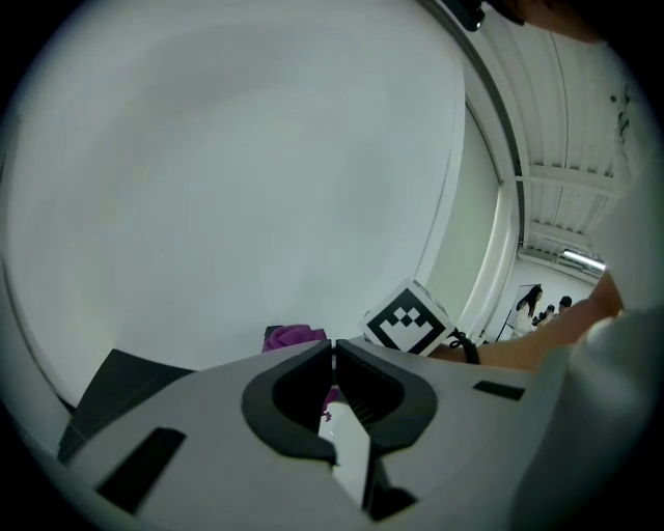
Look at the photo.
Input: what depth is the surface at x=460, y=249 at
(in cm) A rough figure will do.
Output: Around 87 cm.
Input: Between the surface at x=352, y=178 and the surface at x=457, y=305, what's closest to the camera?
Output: The surface at x=352, y=178.
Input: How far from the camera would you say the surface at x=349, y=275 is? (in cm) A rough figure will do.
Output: Around 35 cm.
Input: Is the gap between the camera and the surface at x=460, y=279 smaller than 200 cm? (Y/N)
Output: Y.
